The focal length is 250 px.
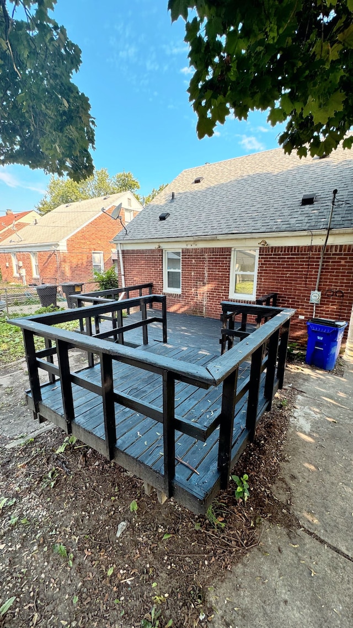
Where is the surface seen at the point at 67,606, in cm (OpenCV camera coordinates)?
(-70, 189, 158)

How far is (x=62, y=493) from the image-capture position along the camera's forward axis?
7.80 feet

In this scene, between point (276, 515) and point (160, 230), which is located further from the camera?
point (160, 230)

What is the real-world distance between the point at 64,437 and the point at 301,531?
2708 mm

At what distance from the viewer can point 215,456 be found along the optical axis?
6.85 ft

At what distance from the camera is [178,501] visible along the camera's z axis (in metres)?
1.76

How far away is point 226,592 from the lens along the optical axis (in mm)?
1622

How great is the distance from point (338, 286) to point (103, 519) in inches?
238

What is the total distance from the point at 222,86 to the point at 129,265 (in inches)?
302

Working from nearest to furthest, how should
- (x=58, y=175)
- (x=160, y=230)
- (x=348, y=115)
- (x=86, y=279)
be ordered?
(x=348, y=115) → (x=58, y=175) → (x=160, y=230) → (x=86, y=279)

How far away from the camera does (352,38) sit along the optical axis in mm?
1917

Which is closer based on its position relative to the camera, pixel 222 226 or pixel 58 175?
pixel 58 175

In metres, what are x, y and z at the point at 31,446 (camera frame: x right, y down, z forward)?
(-1.77, 1.62, 2.99)

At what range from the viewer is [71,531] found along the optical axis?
80.6 inches

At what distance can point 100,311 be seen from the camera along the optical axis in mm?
3432

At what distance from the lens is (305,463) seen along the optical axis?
2717 mm

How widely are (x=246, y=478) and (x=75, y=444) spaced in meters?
2.02

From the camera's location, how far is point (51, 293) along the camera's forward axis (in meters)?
10.8

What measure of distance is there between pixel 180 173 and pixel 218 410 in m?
12.0

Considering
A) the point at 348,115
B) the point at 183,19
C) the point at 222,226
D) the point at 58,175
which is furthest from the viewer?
the point at 222,226

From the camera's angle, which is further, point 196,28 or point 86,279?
point 86,279

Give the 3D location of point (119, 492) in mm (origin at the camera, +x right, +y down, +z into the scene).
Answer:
(-550, 1735, 2385)

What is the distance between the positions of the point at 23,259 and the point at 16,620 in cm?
1958
